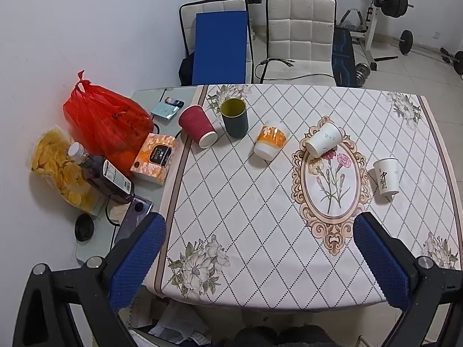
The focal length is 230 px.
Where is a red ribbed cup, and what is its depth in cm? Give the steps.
Location: (197, 126)
Endpoints: (185, 109), (213, 143)
Apparent span = √((213 − 185)² + (143 − 109)²) = 44 px
Actual span ≈ 12.8 cm
Distance = focal length × actual span / apparent span = 230 × 12.8 / 44 = 66.9 cm
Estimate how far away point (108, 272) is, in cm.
6.4
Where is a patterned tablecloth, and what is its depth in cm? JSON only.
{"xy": [241, 228], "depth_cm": 51.9}
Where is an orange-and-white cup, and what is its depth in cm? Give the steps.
Location: (269, 140)
Endpoints: (259, 133), (282, 147)
Apparent span = √((282 − 259)² + (147 − 133)²) = 27 px
Actual span ≈ 6.8 cm
Distance = focal length × actual span / apparent span = 230 × 6.8 / 27 = 57.9 cm
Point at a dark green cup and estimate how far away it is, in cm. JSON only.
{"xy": [234, 117], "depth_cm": 57.8}
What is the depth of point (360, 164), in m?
0.589
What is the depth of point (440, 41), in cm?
195.6
